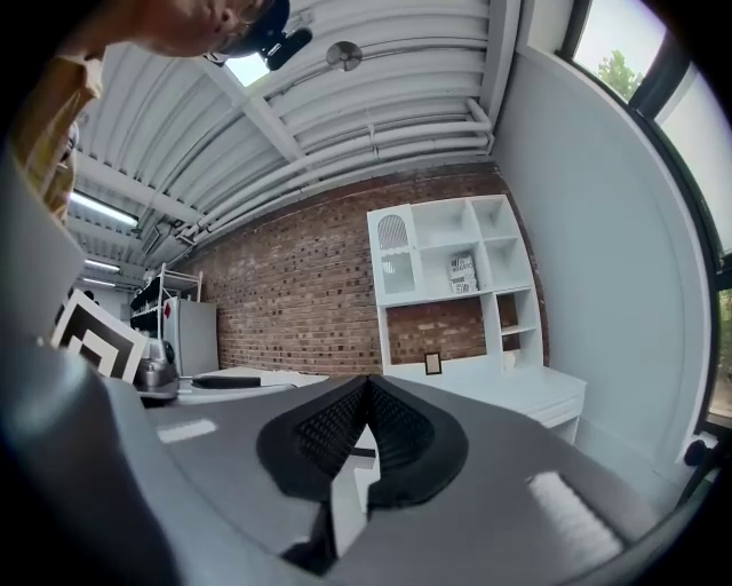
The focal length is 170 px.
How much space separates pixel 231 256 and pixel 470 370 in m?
2.83

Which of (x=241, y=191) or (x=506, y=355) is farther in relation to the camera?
(x=241, y=191)

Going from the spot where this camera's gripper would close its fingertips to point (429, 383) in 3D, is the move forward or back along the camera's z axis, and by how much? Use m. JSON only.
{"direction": "forward", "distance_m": 0.817}

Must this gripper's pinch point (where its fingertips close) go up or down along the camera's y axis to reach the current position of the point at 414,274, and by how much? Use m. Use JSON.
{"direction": "up", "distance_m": 0.146}

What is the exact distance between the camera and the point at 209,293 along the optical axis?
6.418 ft

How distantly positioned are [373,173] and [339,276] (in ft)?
3.52

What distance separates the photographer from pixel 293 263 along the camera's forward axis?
1608 mm

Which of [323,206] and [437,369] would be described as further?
[323,206]

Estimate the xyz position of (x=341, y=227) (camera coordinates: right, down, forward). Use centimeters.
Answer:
(-24.7, -58.0, 153.4)

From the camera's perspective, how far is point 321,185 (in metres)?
1.51

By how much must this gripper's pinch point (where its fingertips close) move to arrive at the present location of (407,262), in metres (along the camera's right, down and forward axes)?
(0.246, -0.217, 0.912)

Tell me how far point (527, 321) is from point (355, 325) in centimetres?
123.7

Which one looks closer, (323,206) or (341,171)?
(341,171)

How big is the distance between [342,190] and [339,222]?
15.19 inches

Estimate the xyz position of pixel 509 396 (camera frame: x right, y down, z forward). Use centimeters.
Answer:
(62.3, 47.1, 56.1)

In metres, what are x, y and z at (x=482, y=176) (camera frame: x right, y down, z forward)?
(1.062, -1.054, 1.267)

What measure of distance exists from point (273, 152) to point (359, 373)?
90.65 inches

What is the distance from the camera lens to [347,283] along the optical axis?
143.6 centimetres

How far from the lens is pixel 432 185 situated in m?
1.37

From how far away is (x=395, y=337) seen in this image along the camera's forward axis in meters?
1.27

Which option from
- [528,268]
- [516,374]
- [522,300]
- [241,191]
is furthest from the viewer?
[241,191]

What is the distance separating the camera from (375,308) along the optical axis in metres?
1.35

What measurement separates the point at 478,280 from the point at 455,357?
0.57 metres

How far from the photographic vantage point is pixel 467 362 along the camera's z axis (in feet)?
3.41

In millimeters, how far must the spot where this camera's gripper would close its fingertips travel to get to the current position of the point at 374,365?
1294

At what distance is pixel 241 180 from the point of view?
1.61 m

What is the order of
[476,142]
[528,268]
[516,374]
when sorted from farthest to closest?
1. [476,142]
2. [528,268]
3. [516,374]
